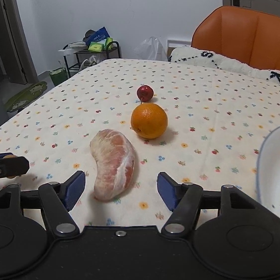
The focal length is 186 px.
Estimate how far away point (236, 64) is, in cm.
52.8
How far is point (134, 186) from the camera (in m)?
0.173
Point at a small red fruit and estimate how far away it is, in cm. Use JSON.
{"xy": [144, 92], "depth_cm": 28.0}
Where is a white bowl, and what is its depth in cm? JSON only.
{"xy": [277, 140], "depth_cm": 14.1}
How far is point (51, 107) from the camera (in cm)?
32.0
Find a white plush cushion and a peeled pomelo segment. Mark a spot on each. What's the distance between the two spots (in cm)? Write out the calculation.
White plush cushion: at (227, 64), depth ~ 54.5 cm
Peeled pomelo segment: at (114, 163), depth ~ 17.7 cm
Difference in the image plane ~ 46.3 cm
Depth difference = 54.5 - 17.7 = 36.8 cm
Total distance = sqrt(difference in the image plane**2 + depth difference**2) = sqrt(46.3**2 + 36.8**2) = 59.1 cm
